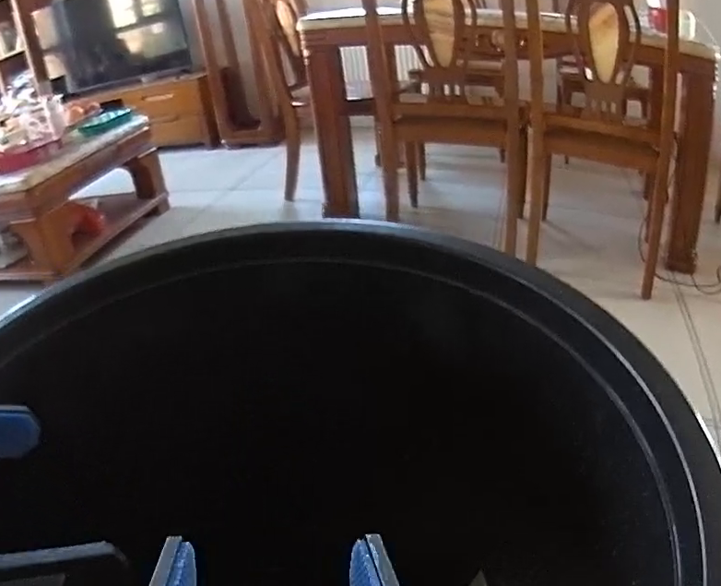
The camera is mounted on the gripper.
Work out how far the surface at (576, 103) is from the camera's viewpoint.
158 centimeters

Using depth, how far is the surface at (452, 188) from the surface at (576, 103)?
81 centimeters

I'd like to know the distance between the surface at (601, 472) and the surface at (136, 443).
20 centimeters

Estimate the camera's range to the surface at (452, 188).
233 centimeters

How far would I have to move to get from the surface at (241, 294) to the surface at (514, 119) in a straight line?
151 centimeters

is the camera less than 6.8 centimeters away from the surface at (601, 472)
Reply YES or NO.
NO

